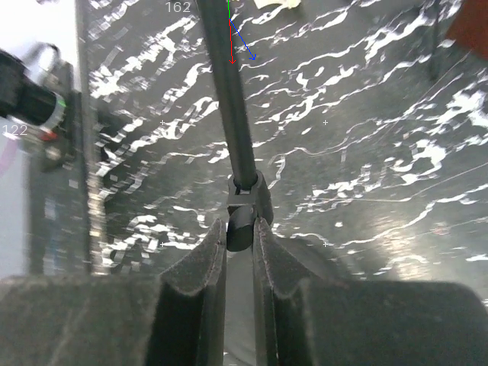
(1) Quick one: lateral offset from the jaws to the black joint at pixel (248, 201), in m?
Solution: right 0.003m
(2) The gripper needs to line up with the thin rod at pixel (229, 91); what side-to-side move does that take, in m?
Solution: left 0.004m
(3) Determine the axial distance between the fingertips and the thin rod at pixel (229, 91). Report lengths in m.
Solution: 0.019m
